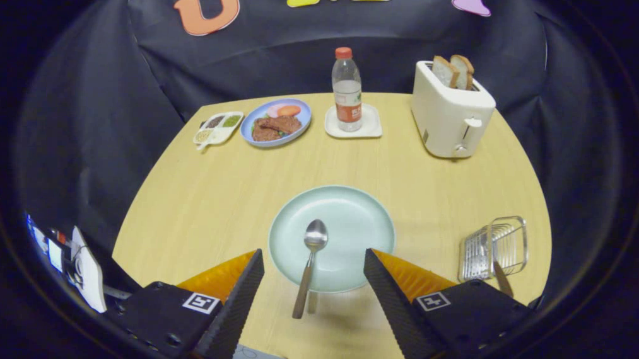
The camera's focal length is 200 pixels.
So how far away from us is the spoon at (310,266) in this picture? (Unit: centimeters) Just the number. 28.4
Depth reading at the white toaster at (451,115)? (Unit: centimeters) Just the number. 28.8
From the small divided dish at (217,128), how far is the pale green plate at (360,219)? (Unit: centimeters) Just the number. 50.8
If you stretched a string from the spoon at (310,266) straight to the white toaster at (451,115), how long would it be? (Unit: centimeters) Just the number. 37.6
Tell me how far it is between the spot at (469,113) and the spot at (279,106). (Unit: centimeters) Just the number. 51.3
The pale green plate at (360,219) or the small divided dish at (217,128): which one is nearer the camera? pale green plate
